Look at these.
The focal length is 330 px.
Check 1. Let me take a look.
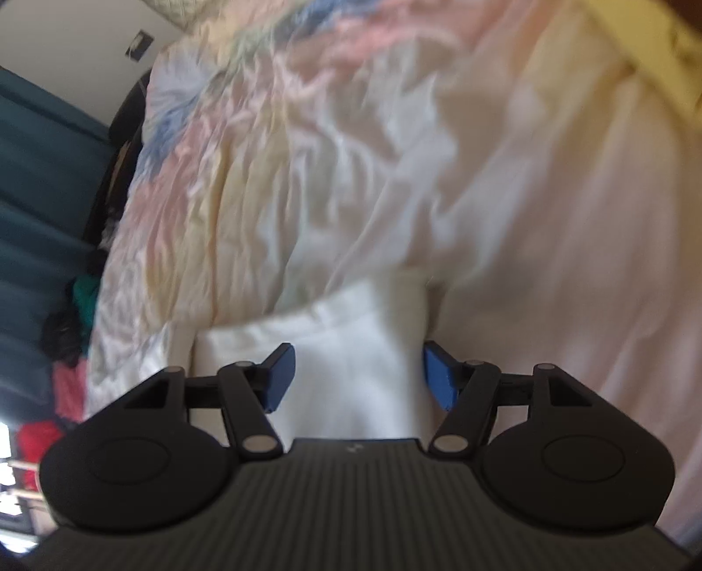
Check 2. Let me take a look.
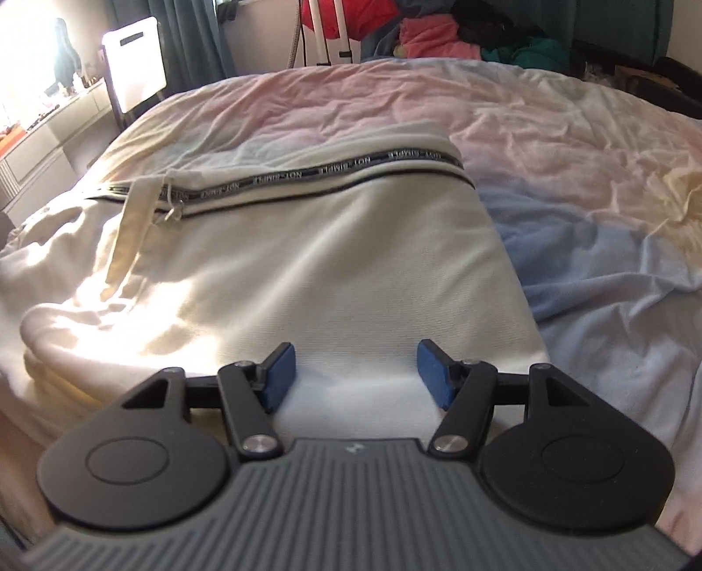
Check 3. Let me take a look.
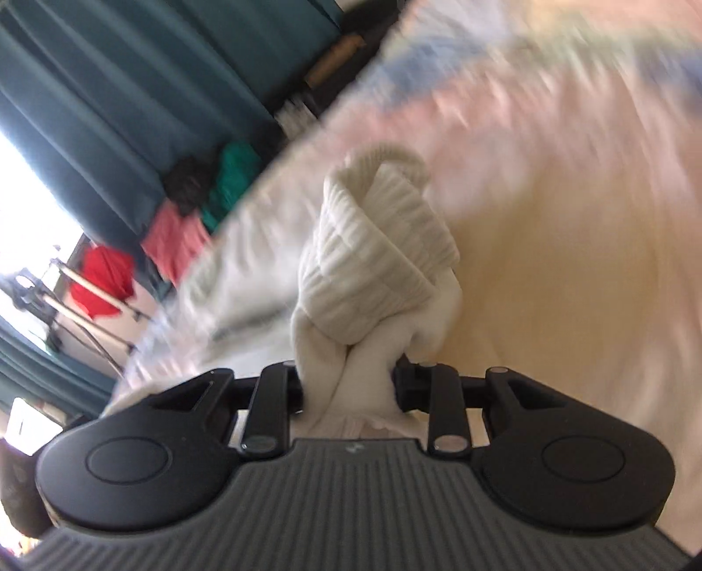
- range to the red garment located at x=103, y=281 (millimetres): 1023
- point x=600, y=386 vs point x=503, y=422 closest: point x=503, y=422
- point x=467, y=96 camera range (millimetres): 378
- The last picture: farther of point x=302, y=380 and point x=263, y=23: point x=263, y=23
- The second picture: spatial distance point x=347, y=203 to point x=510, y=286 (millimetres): 120
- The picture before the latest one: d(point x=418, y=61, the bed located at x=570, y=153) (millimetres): 315
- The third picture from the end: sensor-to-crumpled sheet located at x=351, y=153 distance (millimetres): 250
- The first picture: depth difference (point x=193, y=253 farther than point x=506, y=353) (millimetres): 239
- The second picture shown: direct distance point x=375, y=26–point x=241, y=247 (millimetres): 1208
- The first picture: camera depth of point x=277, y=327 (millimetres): 232
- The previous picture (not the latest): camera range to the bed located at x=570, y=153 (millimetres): 302
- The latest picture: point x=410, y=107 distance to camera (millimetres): 437
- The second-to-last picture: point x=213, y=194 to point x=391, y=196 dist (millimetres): 149
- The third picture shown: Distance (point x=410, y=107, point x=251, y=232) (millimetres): 313
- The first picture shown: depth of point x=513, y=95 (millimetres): 172
